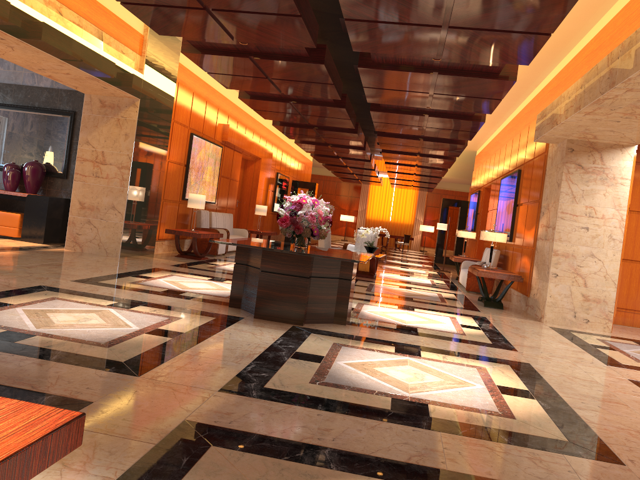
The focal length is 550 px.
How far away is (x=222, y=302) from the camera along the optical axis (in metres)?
6.40

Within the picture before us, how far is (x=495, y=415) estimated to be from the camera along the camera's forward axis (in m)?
3.52

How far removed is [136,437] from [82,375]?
93cm

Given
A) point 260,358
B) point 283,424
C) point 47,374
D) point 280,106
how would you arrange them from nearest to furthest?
point 283,424 < point 47,374 < point 260,358 < point 280,106

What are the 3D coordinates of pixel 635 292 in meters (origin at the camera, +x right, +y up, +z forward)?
(5.14, -1.21, 9.01)

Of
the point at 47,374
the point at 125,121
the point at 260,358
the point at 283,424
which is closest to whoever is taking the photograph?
the point at 283,424

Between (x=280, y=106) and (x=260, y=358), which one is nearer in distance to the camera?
(x=260, y=358)

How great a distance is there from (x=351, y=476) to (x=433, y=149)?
41.5ft

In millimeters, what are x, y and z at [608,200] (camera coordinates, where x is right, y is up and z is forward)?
(4192, 246, 8048)

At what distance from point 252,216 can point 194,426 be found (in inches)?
577

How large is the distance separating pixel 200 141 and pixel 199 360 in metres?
9.12

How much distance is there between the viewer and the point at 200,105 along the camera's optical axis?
1230 cm

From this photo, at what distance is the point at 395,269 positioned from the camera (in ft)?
49.9

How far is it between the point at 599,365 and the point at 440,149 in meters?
9.29

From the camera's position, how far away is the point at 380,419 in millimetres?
3183

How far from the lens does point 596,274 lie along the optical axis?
26.4 feet

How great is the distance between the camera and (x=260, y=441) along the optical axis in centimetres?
267

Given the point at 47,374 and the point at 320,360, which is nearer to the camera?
the point at 47,374

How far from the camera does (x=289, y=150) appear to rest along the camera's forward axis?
21840 mm

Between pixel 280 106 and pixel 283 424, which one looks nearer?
pixel 283 424

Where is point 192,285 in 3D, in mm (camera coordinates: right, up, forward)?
(-1702, -903, 7410)

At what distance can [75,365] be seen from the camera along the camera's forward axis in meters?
3.44

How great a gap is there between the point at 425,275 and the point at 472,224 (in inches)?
150
